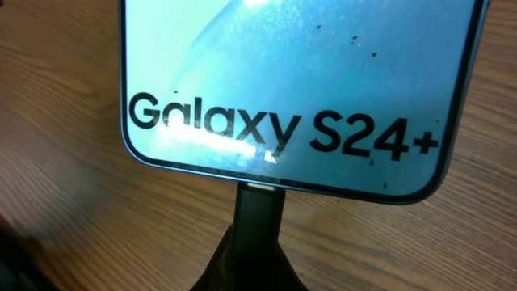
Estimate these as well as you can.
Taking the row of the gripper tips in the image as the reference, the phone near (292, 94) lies above it.
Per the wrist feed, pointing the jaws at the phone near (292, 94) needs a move up.
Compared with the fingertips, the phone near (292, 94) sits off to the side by 0.8cm to the right.
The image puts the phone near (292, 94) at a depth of 5.4cm.
